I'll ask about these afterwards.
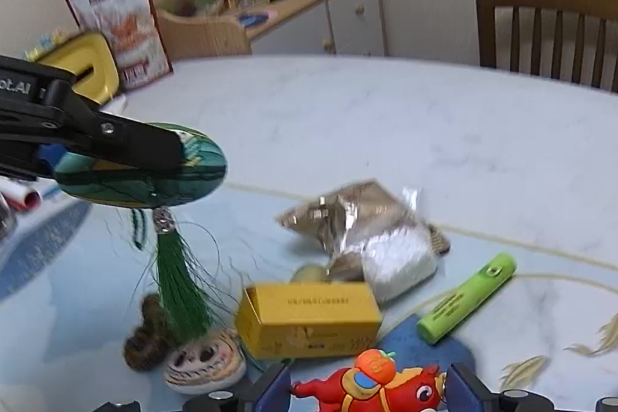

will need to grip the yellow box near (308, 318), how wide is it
It's about 1.7 inches across.
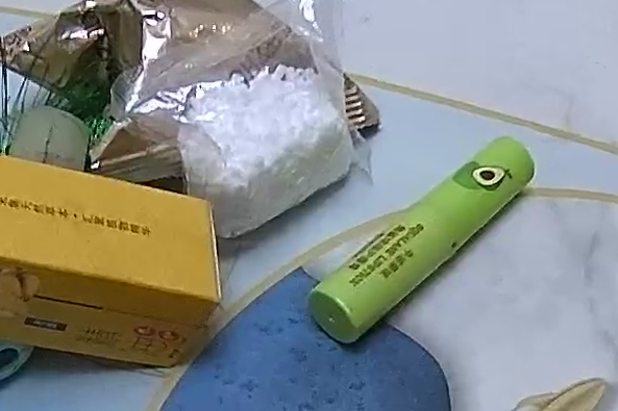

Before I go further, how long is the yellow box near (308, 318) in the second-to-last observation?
3.4 inches, roughly.
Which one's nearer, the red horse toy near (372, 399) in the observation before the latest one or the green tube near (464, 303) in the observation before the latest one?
The red horse toy, it seems.
